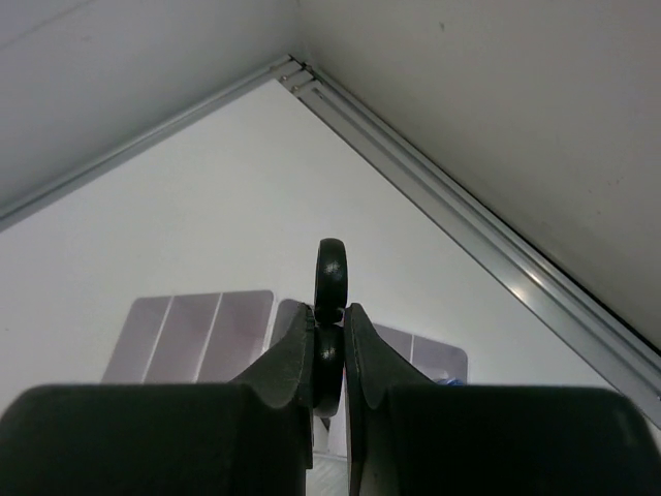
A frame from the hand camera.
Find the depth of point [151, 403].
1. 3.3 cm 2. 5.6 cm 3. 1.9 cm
1

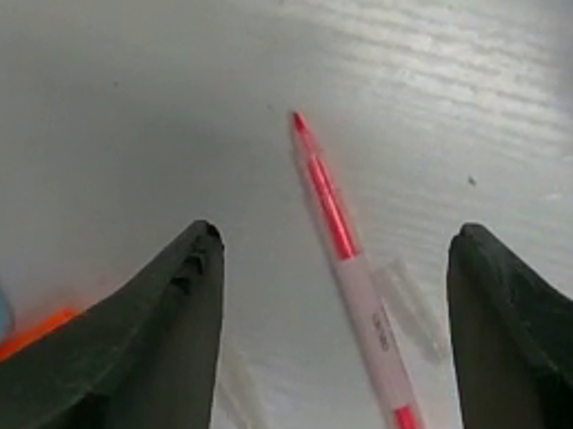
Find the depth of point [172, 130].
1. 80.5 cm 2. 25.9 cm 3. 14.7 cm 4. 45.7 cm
2

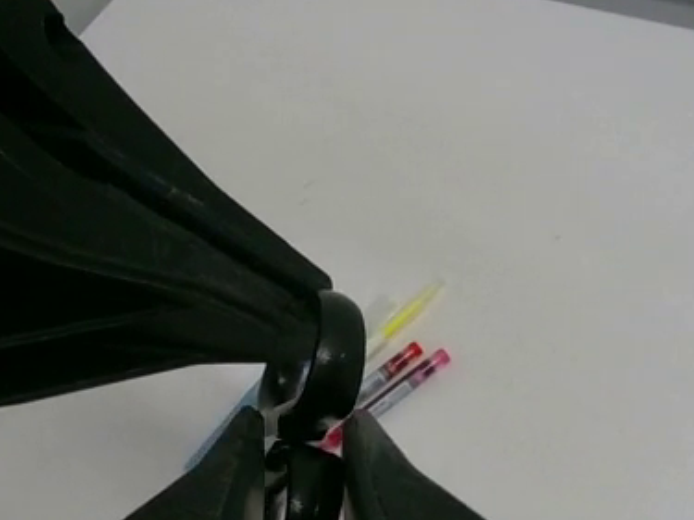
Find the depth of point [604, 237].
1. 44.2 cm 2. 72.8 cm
1

